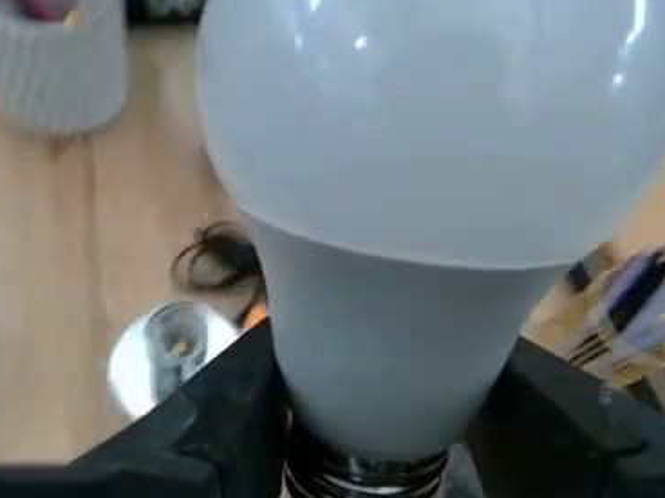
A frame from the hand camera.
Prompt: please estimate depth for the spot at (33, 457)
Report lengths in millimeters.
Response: approx. 380 mm

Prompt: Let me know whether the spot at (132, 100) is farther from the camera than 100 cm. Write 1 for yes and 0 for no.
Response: 0

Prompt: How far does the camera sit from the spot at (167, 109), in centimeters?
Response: approx. 55.0 cm

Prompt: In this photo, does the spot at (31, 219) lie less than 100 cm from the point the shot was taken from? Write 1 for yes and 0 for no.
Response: 1

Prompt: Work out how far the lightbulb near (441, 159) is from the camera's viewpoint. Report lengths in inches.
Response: approx. 2.1 in

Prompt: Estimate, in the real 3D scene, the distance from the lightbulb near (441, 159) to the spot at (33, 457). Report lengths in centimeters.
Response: approx. 41.3 cm

